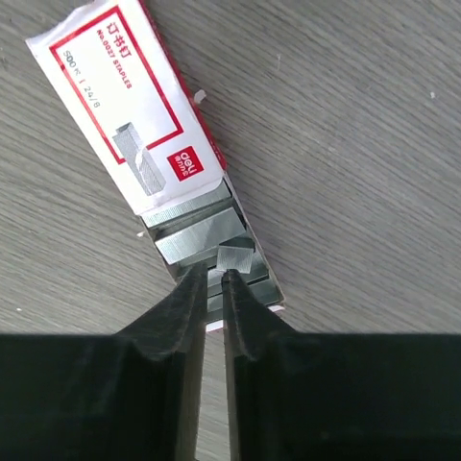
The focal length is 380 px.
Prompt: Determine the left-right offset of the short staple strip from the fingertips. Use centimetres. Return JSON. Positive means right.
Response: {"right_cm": 0.9}

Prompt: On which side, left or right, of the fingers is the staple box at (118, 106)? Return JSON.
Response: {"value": "left"}

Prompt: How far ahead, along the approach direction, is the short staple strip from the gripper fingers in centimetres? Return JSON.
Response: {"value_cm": 0.8}

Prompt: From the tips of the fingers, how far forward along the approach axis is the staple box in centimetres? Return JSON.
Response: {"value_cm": 3.0}

